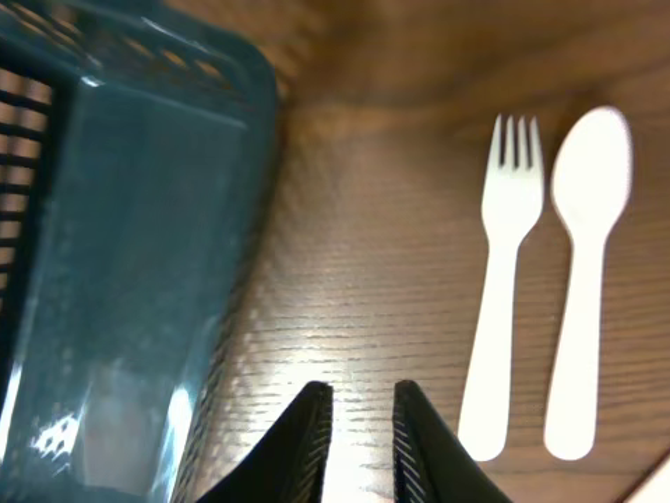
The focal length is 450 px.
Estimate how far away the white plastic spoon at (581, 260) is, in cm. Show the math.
Physical size: about 16.2 cm
Opposite edges: (557, 455), (600, 107)
Size in the image = sqrt((600 - 557)^2 + (455 - 107)^2) = 351 px
Depth = focal length * physical size / size in the image = 450 * 16.2 / 351 = 20.8 cm
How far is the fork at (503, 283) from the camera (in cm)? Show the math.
Physical size: about 16.2 cm
Opposite edges: (484, 459), (522, 118)
Size in the image = sqrt((522 - 484)^2 + (459 - 118)^2) = 343 px
Depth = focal length * physical size / size in the image = 450 * 16.2 / 343 = 21.3 cm
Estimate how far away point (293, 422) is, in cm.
7.6
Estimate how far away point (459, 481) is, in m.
0.06
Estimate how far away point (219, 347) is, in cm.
22.1
